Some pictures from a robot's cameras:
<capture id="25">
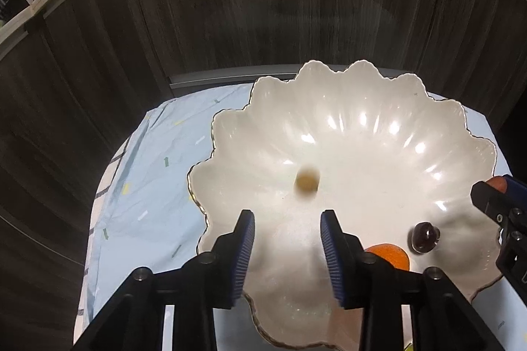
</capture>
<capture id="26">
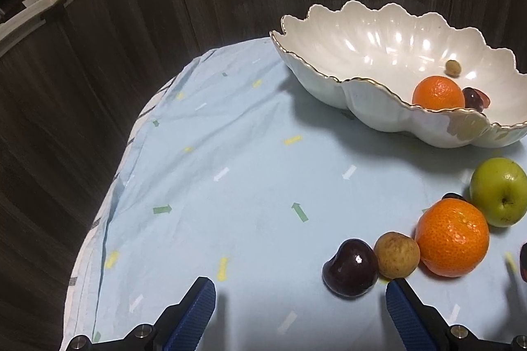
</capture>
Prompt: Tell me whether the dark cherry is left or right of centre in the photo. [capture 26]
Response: right

